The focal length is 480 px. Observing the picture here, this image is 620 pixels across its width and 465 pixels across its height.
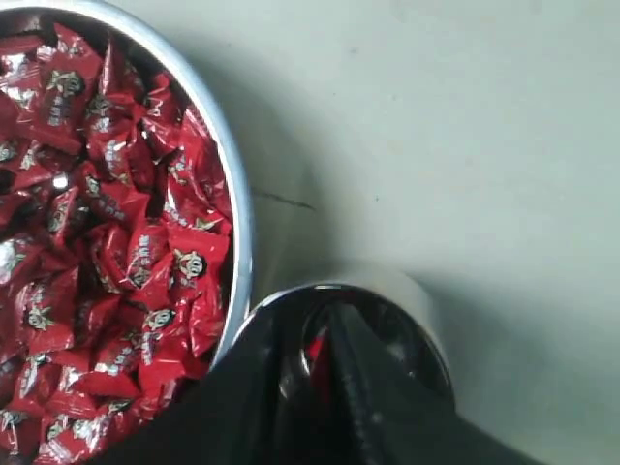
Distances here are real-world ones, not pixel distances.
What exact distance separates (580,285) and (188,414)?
171 mm

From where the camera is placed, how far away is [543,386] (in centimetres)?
19.0

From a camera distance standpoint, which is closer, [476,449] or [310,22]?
[476,449]

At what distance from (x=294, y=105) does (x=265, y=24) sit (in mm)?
41

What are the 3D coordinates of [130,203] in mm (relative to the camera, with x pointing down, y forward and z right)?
(-4, 221, -82)

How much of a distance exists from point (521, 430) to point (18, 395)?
0.223 m

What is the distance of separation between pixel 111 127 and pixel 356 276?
5.23 inches

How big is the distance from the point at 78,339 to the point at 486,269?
181mm

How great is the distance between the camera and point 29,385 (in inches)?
8.86

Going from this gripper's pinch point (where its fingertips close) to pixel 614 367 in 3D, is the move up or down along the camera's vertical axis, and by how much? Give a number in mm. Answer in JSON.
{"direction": "down", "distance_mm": 28}

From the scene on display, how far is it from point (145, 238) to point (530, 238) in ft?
0.535

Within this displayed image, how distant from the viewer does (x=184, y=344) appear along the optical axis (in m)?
0.205

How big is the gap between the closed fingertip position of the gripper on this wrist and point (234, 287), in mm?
69

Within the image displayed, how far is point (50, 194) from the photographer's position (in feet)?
0.741

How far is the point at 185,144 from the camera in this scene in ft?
0.680

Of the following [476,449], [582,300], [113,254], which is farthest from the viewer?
[113,254]

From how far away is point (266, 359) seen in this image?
89 mm

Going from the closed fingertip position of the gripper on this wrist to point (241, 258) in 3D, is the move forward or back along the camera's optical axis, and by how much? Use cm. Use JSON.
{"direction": "forward", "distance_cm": 6.3}

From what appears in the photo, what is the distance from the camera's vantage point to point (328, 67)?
0.217 m

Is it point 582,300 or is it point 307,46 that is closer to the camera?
point 582,300

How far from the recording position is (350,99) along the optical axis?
0.700ft

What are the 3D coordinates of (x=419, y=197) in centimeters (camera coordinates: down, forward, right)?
(-0.6, 20.4, 4.8)

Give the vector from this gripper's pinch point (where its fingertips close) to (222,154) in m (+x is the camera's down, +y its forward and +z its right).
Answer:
(-0.054, 0.066, -0.033)

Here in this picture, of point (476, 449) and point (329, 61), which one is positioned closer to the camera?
point (476, 449)

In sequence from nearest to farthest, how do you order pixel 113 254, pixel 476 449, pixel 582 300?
pixel 476 449
pixel 582 300
pixel 113 254

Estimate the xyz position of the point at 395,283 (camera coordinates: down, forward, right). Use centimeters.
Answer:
(3.0, 19.9, 3.6)

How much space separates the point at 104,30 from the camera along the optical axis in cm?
21.0
